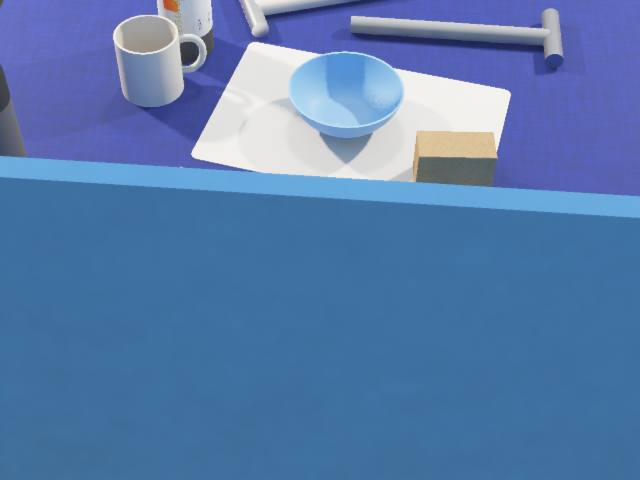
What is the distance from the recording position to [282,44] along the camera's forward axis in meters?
1.522

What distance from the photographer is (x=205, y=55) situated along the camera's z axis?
4.696 feet

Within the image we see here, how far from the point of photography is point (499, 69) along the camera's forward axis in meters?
1.492

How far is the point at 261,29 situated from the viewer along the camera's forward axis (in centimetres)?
152.2

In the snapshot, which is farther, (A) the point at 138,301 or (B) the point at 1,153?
(B) the point at 1,153

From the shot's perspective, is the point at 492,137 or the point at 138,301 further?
the point at 492,137

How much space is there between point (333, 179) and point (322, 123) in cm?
64.2

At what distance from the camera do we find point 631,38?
1545 mm

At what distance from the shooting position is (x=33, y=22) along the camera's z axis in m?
1.548

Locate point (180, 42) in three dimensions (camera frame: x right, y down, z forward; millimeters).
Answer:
(-192, -272, 1403)

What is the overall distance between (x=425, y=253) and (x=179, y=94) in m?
0.801

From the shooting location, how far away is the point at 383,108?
1407 millimetres

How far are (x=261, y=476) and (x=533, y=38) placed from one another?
2.746ft

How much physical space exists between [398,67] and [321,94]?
13.7 cm

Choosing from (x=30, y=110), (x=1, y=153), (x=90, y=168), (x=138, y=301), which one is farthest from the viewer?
(x=30, y=110)

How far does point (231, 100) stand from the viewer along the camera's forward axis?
1.434 meters

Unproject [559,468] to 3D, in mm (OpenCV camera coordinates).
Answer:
(218, 208, 926)
